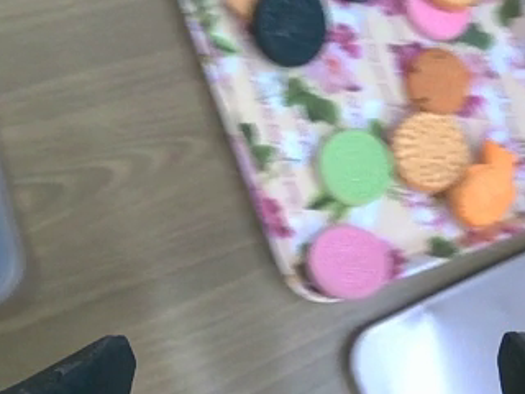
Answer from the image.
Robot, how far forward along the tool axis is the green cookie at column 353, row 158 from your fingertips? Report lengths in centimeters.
20.3cm ahead.
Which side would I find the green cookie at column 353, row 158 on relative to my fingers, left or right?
Right, that's it.
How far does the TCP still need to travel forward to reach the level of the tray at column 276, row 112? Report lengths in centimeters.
Still 22.3cm.
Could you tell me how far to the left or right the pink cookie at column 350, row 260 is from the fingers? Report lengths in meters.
It comes to 0.019m to the right.
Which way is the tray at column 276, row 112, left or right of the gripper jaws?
Left.
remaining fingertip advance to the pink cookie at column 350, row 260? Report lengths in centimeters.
It's 14.9cm.
